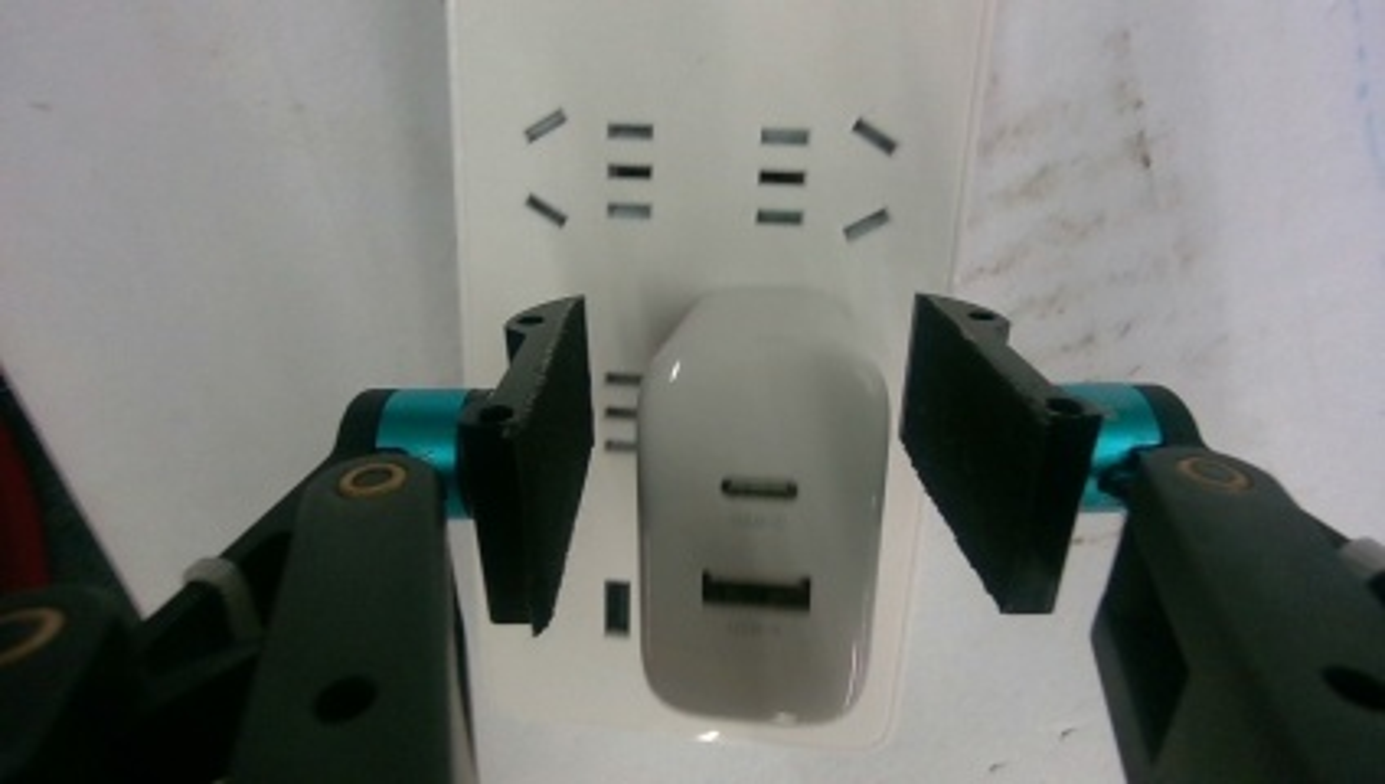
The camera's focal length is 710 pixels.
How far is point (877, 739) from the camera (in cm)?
14.2
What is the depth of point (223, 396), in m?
0.169
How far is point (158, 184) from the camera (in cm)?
15.7
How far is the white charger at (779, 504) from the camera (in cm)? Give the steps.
Real size ~ 2.8 cm
Endpoints: (641, 504), (880, 504)
Apparent size = 880 - 641 = 239 px
Depth = focal length * real size / apparent size = 710 * 2.8 / 239 = 8.3 cm
